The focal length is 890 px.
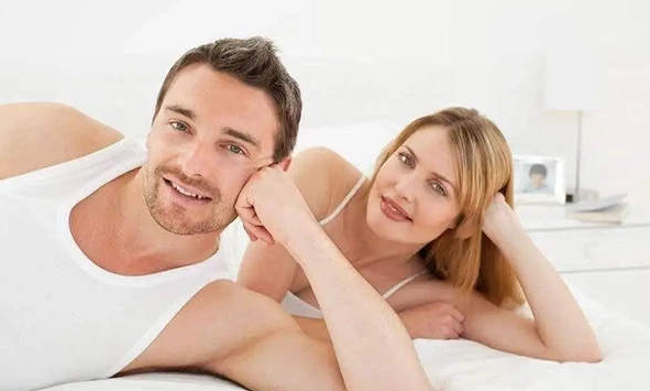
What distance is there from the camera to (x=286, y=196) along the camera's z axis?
1591mm

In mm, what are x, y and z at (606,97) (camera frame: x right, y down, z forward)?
(1059, -368, 3366)

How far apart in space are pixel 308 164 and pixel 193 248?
56 centimetres

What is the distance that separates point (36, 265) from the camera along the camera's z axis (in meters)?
1.50

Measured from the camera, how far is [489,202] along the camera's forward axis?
2078mm

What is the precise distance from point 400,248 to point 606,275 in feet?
4.05

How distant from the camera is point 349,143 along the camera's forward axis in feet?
9.14

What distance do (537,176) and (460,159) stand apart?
1468 millimetres

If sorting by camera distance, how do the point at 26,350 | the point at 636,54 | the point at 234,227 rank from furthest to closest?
the point at 636,54
the point at 234,227
the point at 26,350

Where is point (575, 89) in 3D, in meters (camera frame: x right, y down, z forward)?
(0.94, -0.40, 3.36)

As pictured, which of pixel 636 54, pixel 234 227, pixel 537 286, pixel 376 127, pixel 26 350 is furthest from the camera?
pixel 636 54

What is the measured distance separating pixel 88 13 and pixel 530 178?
1714 mm

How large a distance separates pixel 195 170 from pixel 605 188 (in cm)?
259

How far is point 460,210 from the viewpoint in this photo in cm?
207

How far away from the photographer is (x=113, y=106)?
9.87 feet

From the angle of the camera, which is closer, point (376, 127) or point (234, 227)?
point (234, 227)

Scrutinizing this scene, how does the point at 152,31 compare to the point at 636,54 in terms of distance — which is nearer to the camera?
the point at 152,31

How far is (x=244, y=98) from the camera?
61.4 inches

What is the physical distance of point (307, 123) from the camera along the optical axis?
10.6 feet

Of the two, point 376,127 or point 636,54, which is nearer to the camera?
point 376,127

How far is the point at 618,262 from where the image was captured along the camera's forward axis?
10.3 feet

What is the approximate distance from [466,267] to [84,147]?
982 mm

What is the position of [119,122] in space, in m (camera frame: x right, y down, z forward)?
(-0.70, -0.25, 3.02)
